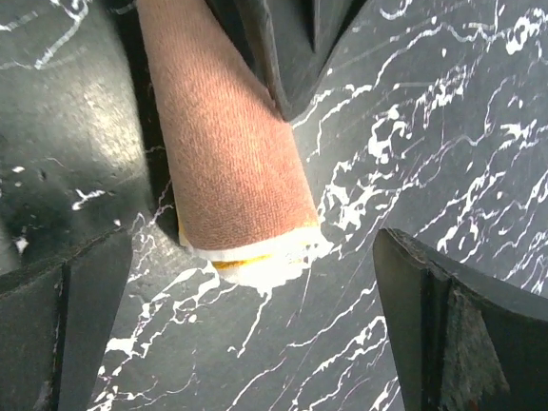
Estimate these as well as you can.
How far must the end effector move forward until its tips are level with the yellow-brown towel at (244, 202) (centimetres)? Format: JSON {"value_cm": 3.0}
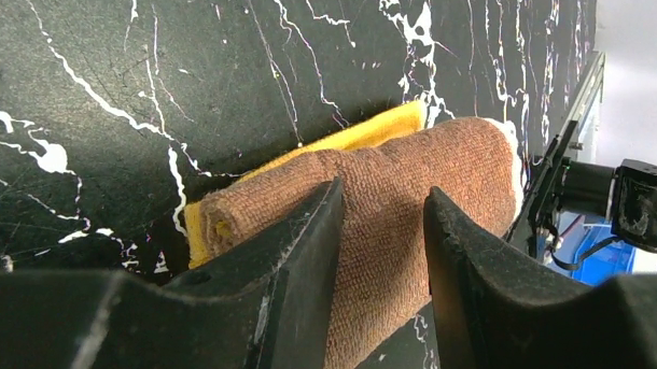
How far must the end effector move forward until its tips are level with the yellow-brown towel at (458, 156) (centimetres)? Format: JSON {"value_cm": 2.4}
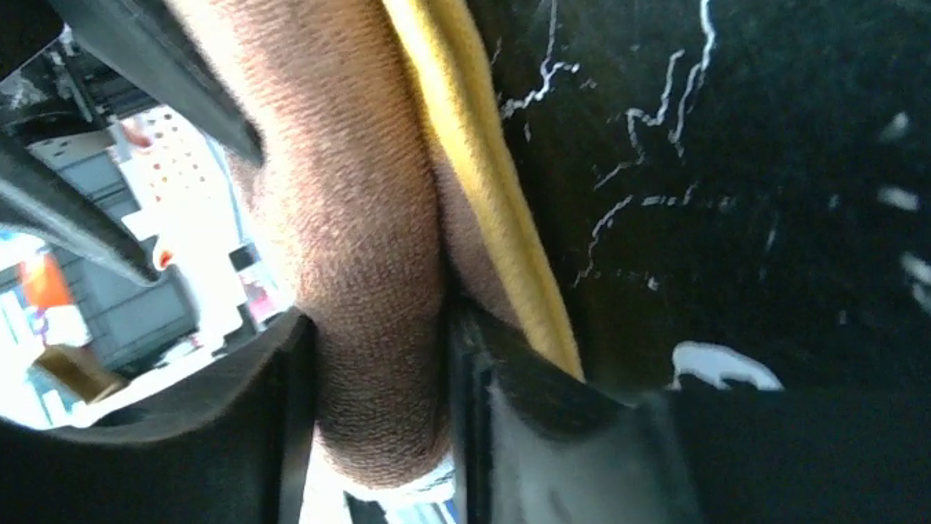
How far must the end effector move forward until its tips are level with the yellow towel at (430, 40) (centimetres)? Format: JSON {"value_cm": 0.6}
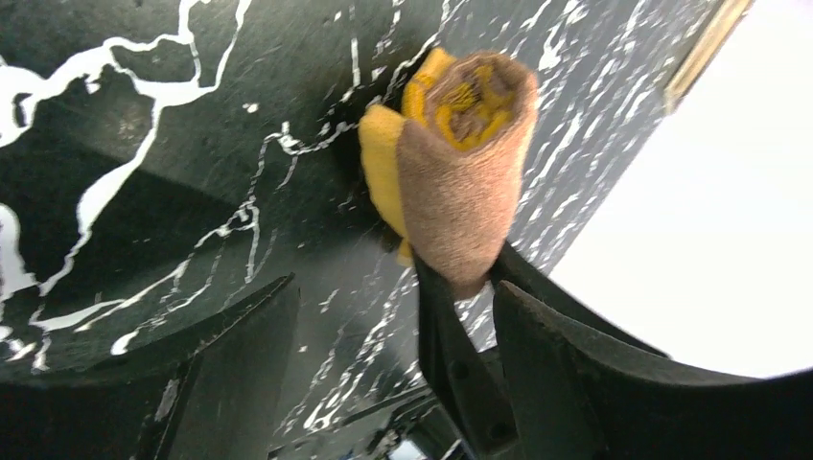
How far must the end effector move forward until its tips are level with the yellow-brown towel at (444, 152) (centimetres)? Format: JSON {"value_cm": 2.7}
